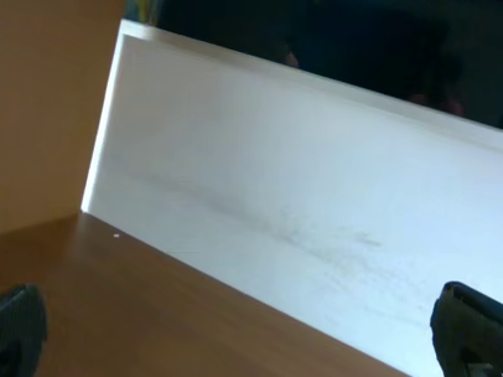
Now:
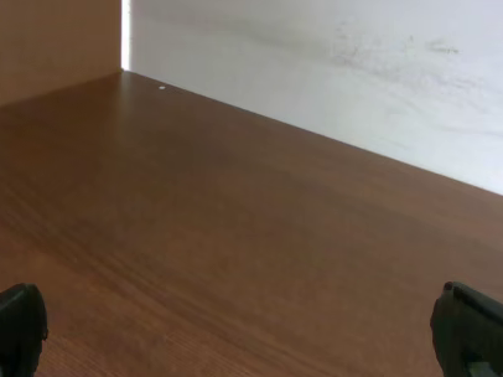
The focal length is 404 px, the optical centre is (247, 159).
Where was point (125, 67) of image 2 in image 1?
[84, 209]
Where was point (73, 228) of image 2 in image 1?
out of view
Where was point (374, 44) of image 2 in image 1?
[311, 227]
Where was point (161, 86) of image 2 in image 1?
[116, 233]
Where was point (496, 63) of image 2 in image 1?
[410, 260]
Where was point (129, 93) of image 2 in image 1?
[83, 239]
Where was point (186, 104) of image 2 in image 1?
[136, 257]
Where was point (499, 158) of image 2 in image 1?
[416, 343]
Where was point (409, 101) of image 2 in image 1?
[339, 281]
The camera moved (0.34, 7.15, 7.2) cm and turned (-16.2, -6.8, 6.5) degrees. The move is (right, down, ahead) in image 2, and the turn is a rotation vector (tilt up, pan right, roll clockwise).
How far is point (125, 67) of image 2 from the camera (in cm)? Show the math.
In image 1: (84, 209)
Lens distortion: small
Without the rotation = (84, 209) rotated by (16.2, 6.8, -6.5) degrees = (138, 109)
Shift in y = 109 − 67 = 42 px
Pixels from centre = 109 − 159 = -50 px
Depth = (focal length × move down − pixels from centre × move ahead) / shift = (404 × 7.15 − (-50) × 7.2) / 42 = (2888.6 − (-360)) / 42 = 3248.6 / 42 = 77.3 cm
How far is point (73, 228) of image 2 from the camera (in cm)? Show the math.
In image 1: out of view, so can't triangulate
Depth by eye ≈ 36.1 cm
